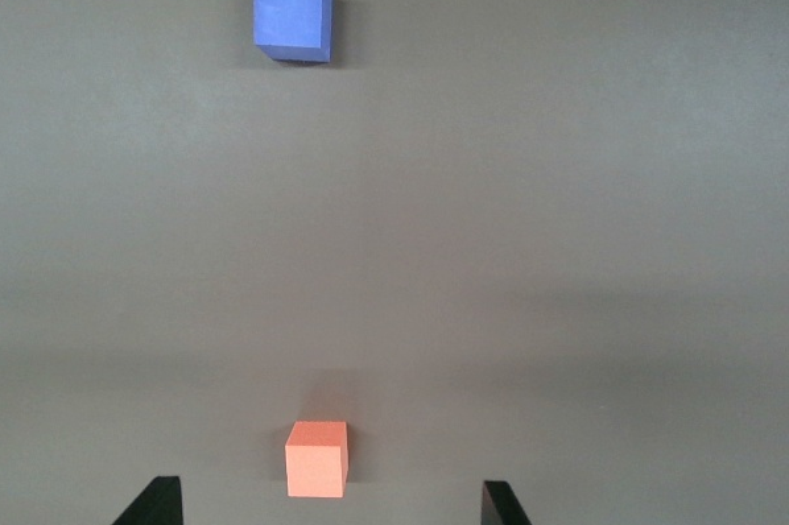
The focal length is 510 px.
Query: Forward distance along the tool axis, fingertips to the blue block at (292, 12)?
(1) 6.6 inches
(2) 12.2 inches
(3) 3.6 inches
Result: 2
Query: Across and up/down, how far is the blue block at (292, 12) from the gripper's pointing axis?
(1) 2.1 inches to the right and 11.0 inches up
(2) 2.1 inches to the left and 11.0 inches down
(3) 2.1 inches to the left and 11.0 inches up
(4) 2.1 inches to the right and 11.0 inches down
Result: 3
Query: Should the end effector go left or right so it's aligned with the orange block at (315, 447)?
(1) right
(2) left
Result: 2
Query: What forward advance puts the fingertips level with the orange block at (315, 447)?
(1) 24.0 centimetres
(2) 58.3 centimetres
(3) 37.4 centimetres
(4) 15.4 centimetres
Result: 3
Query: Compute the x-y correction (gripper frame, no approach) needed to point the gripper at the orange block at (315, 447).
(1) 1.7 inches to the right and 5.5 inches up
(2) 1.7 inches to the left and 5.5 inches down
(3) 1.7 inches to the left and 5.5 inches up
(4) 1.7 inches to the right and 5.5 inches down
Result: 2
